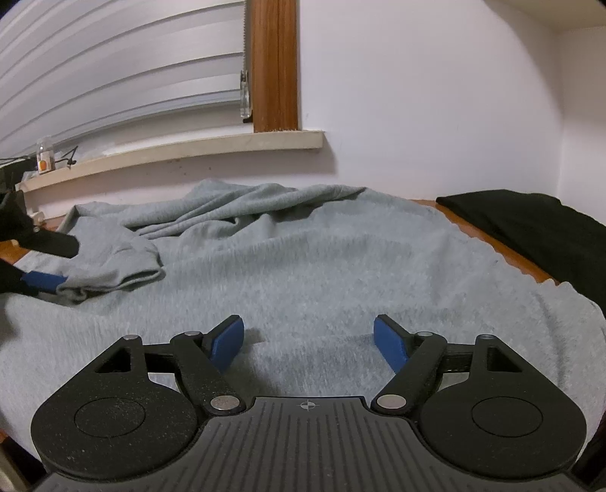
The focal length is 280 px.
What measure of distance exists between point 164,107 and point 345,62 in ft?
1.093

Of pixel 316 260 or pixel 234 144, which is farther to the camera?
pixel 234 144

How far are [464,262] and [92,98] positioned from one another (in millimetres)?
704

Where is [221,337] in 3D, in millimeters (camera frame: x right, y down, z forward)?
(-34, 32, 100)

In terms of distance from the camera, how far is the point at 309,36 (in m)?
0.357

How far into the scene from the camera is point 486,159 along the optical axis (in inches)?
17.47

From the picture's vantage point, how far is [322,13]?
1.116 ft

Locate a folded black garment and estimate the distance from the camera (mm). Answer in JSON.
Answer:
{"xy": [530, 223], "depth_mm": 309}

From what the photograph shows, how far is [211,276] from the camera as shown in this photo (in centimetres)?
20.8

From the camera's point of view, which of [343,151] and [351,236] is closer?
[351,236]

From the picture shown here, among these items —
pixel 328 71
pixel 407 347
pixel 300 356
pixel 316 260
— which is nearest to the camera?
pixel 407 347

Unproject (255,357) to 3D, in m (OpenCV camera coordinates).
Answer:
(-0.028, 0.054, 0.136)

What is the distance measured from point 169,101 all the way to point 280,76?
226mm

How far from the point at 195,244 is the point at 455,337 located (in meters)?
0.234

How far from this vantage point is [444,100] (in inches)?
16.28

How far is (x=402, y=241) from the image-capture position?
27.1cm

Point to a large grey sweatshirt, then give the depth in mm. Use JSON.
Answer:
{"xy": [340, 272], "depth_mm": 218}

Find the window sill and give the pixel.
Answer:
(189, 151)

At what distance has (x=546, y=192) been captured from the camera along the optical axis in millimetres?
460

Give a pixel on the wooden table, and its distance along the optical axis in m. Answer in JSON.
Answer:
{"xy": [507, 251], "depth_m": 0.263}

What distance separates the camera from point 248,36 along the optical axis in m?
0.360
